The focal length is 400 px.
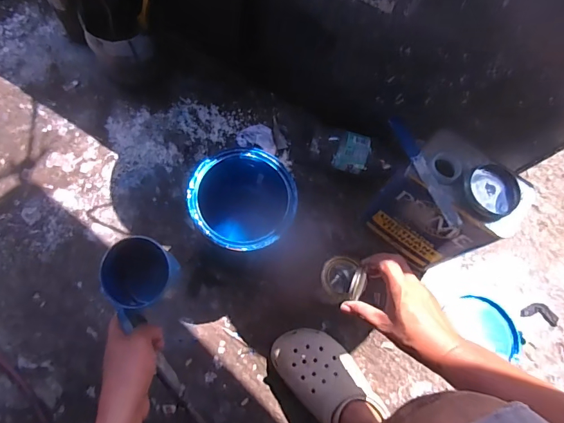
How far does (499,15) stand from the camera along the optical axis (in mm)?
507

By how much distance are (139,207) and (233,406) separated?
16.26 inches

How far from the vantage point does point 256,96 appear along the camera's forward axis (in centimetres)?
90.2

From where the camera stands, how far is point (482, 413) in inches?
11.77

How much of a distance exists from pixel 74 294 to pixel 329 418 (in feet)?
1.623

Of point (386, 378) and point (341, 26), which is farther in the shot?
point (386, 378)

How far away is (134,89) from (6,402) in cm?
64.8

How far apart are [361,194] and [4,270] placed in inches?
28.14

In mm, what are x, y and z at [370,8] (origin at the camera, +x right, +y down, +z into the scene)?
(127, -295, 589)

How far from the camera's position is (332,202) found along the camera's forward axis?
85.5 centimetres

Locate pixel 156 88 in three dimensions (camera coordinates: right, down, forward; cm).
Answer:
(-28.4, -27.8, 87.2)

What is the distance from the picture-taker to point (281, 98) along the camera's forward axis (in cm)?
90.5

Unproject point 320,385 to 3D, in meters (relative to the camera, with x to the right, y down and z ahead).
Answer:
(0.061, 0.288, 0.685)

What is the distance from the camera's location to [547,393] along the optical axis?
1.386ft

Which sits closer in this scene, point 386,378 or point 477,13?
point 477,13

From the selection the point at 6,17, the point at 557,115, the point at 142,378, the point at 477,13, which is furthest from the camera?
the point at 6,17

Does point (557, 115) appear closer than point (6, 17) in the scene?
Yes

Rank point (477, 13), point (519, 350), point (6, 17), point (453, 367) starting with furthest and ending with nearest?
1. point (6, 17)
2. point (519, 350)
3. point (477, 13)
4. point (453, 367)

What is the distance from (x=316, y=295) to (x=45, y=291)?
1.681 ft

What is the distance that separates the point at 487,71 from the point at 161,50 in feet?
2.039

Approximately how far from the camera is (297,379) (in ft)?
2.268

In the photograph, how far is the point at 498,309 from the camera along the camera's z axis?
819 millimetres

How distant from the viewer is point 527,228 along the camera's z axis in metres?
0.893
